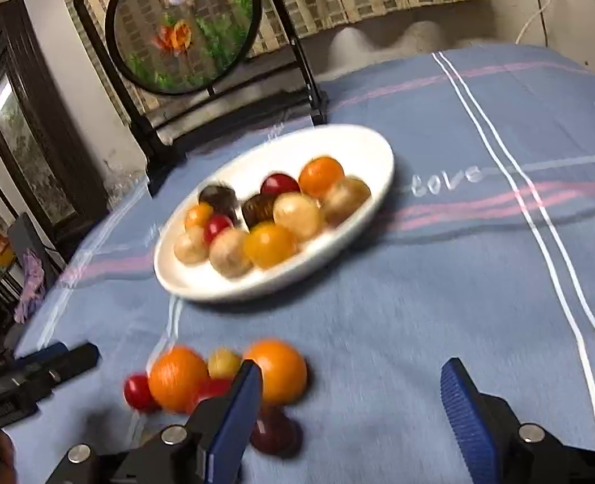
Operator: Is point 173,409 nearer the camera than point 256,269, or is it the reverse?
[A] point 173,409
[B] point 256,269
Robot: [A]
Operator: Estimate the camera's range to point 92,146.
[A] 152.9 centimetres
[B] 236.7 centimetres
Robot: [A]
Operator: Please report the distance between the lens and point 156,84.
[A] 56.8 centimetres
[B] 99.7 centimetres
Robot: [A]
Operator: Is it more than 76 centimetres from the camera to point 354,37?
[A] No
[B] Yes
Robot: [B]
Operator: Tell me the distance from the viewpoint to point 343,330.
[A] 43.1 centimetres
[B] 21.3 centimetres
Robot: [B]
